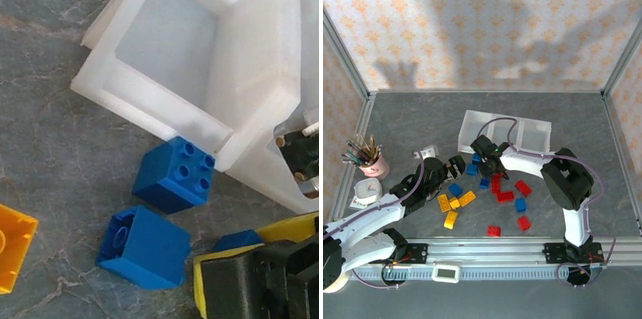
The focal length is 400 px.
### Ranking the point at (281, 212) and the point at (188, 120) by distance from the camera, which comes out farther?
point at (281, 212)

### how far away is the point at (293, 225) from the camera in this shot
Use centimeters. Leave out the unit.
25.6

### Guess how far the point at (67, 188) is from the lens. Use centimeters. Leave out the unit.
23.4

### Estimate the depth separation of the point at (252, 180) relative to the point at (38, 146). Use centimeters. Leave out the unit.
5.1

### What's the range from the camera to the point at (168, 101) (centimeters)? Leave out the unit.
24.6

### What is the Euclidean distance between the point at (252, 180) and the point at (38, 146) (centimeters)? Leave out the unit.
14.7

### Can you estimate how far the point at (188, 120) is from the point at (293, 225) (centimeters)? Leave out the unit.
9.3

